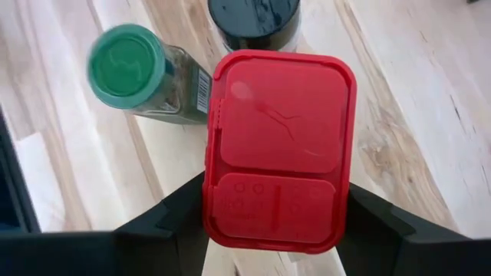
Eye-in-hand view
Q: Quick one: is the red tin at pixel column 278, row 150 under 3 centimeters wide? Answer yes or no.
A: No
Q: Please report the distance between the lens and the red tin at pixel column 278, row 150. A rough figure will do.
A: Around 8 centimeters.
